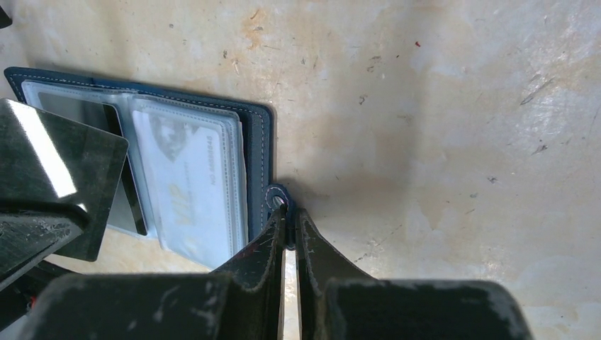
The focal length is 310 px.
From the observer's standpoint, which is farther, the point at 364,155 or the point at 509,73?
the point at 364,155

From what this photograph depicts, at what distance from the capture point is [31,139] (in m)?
0.15

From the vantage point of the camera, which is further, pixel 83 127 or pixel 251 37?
pixel 83 127

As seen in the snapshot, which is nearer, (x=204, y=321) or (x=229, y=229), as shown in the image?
(x=204, y=321)

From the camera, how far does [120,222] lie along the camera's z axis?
194 millimetres

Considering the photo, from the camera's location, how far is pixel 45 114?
14.3 centimetres

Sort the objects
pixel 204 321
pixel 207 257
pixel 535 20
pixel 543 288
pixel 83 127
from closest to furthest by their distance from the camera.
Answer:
pixel 204 321, pixel 535 20, pixel 543 288, pixel 83 127, pixel 207 257

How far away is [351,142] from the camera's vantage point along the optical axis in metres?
0.12

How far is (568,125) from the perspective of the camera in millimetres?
94

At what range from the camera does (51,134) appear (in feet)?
0.48

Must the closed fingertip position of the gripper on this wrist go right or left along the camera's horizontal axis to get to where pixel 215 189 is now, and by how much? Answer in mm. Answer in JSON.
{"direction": "left", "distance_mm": 37}

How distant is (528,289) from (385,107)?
9.4 centimetres

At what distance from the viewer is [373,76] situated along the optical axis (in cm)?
11.0

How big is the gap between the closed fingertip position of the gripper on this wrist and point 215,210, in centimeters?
3.9

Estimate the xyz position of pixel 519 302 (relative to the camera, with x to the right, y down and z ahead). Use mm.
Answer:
(92, 55, 127)

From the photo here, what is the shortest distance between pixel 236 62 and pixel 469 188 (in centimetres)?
10.5

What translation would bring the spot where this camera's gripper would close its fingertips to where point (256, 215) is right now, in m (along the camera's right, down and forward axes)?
(-0.018, 0.001, 0.004)

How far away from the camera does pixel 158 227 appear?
0.18 metres

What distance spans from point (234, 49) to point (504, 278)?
146mm

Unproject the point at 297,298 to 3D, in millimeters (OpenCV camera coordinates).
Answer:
(-2, 74, 180)

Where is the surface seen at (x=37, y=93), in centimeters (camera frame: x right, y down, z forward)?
(-14.1, -4.2, 16.2)

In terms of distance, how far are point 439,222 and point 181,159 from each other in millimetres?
119

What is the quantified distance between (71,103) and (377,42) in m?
0.16

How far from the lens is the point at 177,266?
0.711ft

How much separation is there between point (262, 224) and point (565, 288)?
12.9 cm

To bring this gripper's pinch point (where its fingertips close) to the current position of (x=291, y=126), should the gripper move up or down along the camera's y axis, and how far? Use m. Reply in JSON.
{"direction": "up", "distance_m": 0.040}

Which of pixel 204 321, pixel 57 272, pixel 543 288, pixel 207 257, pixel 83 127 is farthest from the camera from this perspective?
pixel 57 272
